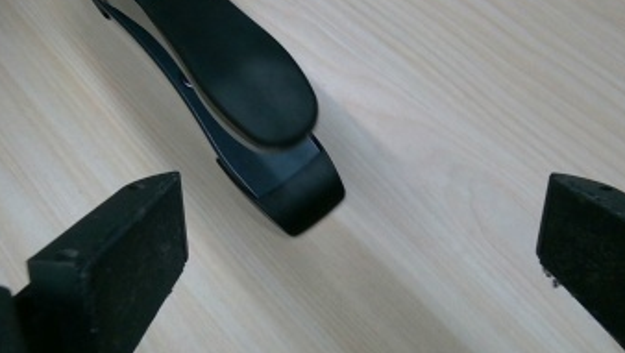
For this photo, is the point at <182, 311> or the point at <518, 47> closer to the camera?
point at <182, 311>

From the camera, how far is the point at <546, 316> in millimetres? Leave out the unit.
199

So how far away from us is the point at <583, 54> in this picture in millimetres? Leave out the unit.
248

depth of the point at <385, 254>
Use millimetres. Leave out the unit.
212

